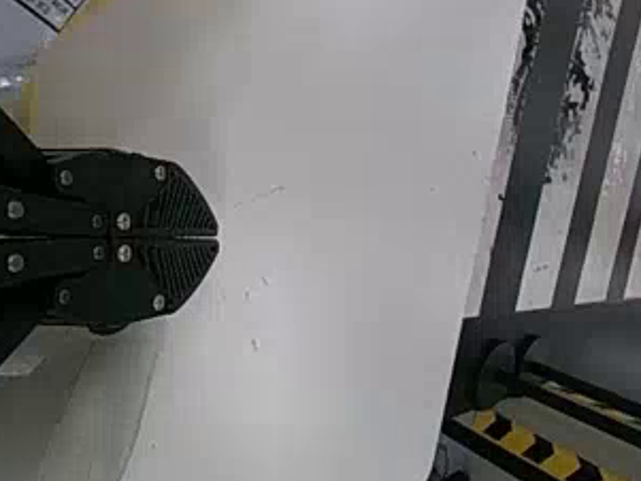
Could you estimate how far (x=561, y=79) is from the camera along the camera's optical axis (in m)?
1.941

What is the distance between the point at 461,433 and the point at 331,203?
1.216 m

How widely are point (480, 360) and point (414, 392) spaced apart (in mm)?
1784

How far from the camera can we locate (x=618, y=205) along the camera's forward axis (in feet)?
8.926

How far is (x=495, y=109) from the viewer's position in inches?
14.59

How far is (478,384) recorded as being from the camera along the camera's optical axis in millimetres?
1977

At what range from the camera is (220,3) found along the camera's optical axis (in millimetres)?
219

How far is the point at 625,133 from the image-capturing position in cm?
254.3

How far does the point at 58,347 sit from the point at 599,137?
8.907 ft

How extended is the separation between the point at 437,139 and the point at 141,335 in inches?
9.22

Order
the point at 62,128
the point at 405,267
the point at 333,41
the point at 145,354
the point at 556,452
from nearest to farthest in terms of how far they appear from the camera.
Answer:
the point at 62,128, the point at 145,354, the point at 333,41, the point at 405,267, the point at 556,452

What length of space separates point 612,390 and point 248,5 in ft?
14.022

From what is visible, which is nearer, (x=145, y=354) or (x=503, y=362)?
(x=145, y=354)

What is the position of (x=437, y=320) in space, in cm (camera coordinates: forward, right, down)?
(38.2, 9.9, 6.7)

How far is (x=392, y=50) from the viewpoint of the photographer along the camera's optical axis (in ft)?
0.950

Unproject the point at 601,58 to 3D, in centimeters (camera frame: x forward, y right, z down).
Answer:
(215.5, 139.4, -90.5)

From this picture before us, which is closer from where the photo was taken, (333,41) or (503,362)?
(333,41)

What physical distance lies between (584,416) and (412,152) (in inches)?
73.63

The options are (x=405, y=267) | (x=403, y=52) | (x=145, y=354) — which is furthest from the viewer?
(x=405, y=267)

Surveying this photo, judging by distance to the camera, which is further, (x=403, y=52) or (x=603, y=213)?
(x=603, y=213)

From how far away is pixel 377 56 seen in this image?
0.930 ft

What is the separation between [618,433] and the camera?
63.97 inches

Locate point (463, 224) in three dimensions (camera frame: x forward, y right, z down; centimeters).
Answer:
(37.8, 12.0, -1.3)
